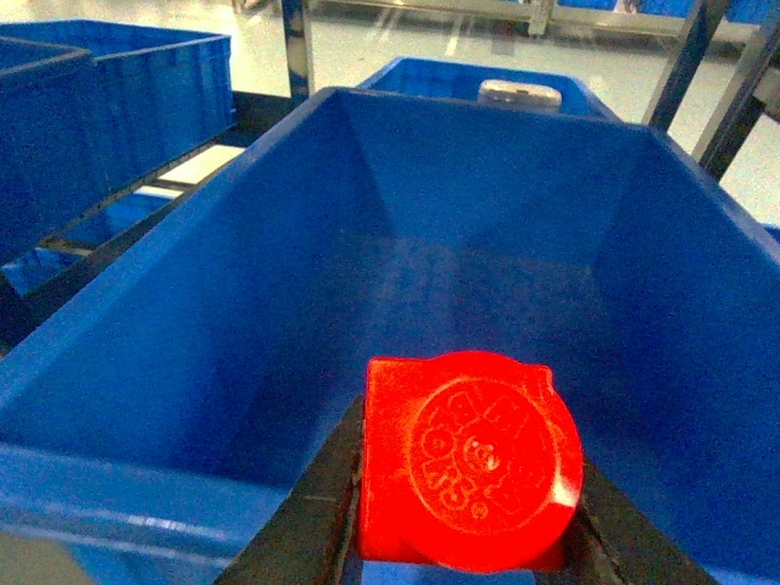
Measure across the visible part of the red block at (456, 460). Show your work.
Physical size ≈ 3.1 cm
Edge pixels: (363, 456), (583, 467)
Apparent size = √((583 - 363)² + (467 - 456)²) = 220 px
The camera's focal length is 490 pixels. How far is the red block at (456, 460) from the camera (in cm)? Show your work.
Depth = focal length · physical size / apparent size = 490 · 3.1 / 220 = 6.9 cm
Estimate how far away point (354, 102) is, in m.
0.521
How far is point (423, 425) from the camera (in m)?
0.075
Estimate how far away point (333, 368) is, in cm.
42.0
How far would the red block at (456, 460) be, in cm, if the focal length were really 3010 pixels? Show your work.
Depth = focal length · physical size / apparent size = 3010 · 3.1 / 220 = 42.4 cm
